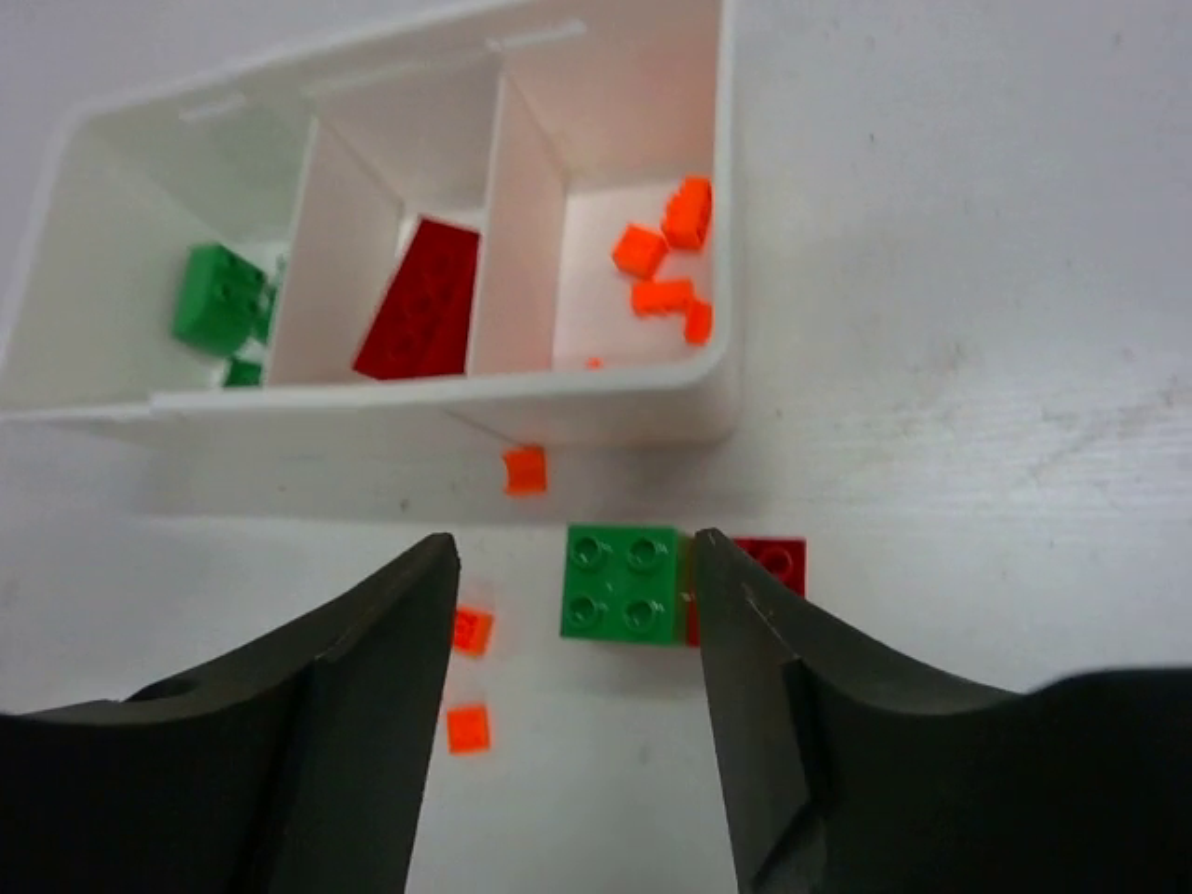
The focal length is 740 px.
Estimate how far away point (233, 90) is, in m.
0.290
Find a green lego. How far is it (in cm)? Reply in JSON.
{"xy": [626, 582], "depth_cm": 19.6}
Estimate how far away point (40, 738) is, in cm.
4.3
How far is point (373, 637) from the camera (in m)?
0.099
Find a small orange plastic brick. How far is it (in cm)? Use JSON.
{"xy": [639, 252], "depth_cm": 28.6}
